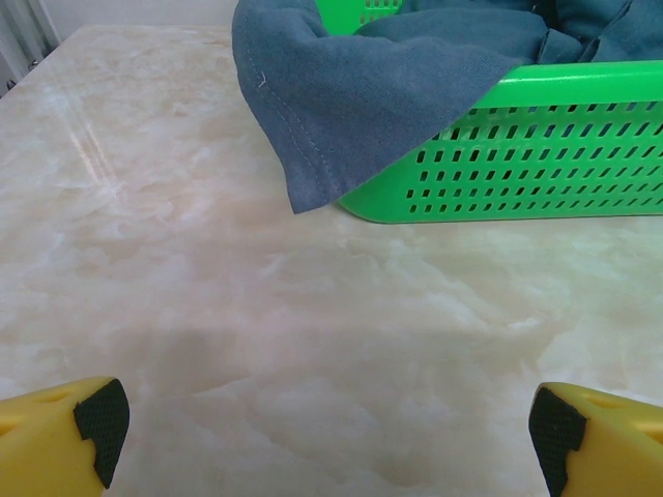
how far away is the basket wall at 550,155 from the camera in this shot 17.4 cm.
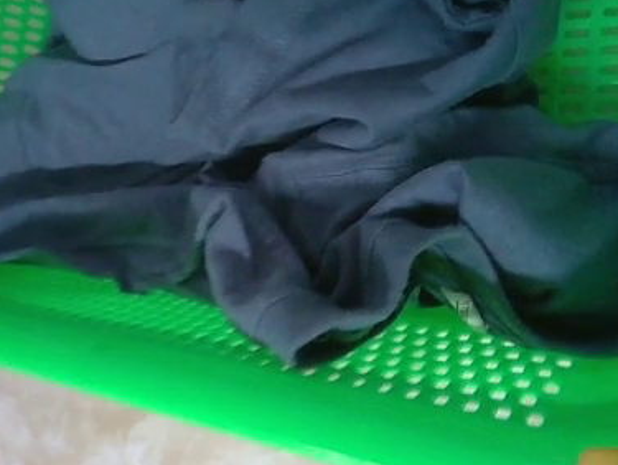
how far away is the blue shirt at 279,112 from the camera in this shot 22.3 cm.
